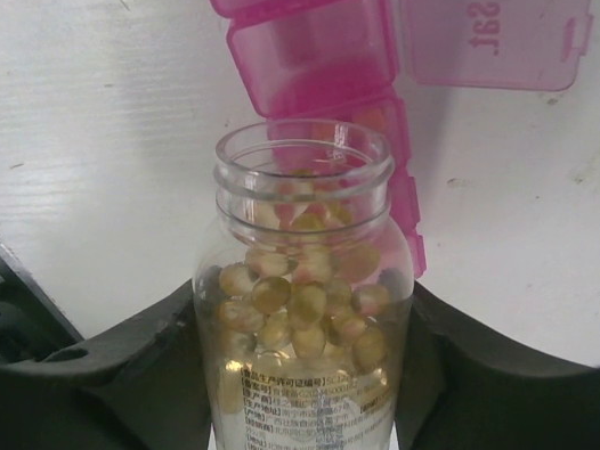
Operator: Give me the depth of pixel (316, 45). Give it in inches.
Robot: Its depth is about 4 inches.
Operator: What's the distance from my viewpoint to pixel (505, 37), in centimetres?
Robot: Around 9 centimetres.
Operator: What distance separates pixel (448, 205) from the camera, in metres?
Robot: It's roughly 0.18 metres from the lens.
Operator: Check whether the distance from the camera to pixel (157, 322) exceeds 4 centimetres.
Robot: yes
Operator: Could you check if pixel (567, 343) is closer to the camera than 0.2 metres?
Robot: no
